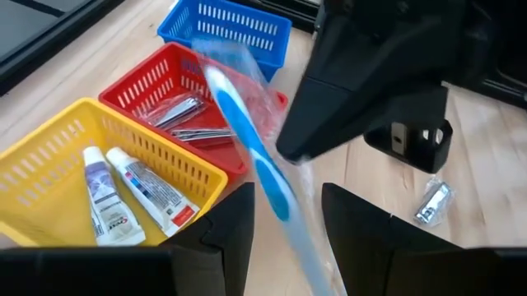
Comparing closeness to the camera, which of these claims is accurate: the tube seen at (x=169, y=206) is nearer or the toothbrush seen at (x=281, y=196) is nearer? The toothbrush is nearer.
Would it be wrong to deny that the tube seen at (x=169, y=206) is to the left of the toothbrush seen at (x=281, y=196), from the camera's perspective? Yes.
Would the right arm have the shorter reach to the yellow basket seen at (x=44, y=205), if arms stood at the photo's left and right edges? No.
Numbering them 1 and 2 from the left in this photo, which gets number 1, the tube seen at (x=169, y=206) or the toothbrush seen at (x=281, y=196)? The tube.
